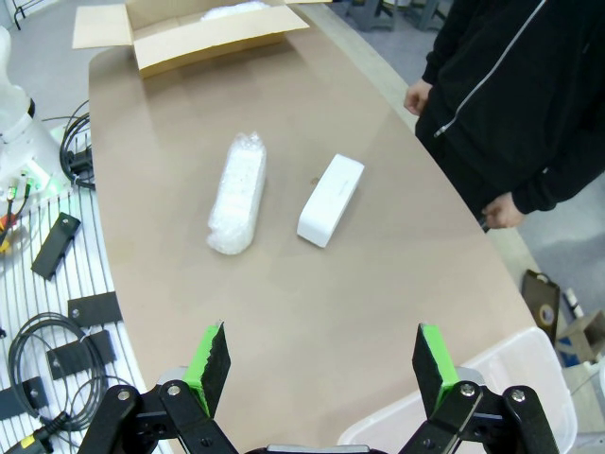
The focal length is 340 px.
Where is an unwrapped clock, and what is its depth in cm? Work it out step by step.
Pixel: (332, 200)
Edge pixels: (308, 240), (350, 159)
Size in the image = sqrt((350 - 308)^2 + (240 - 159)^2) = 91 px
Physical size ≈ 13.8 cm
Depth = focal length * physical size / size in the image = 340 * 13.8 / 91 = 51.6 cm
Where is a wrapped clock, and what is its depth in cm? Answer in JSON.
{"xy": [238, 194], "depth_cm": 45.4}
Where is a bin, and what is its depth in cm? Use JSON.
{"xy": [515, 364], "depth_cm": 42.0}
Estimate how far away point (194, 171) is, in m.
0.556
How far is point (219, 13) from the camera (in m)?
0.654
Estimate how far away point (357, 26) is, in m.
2.313
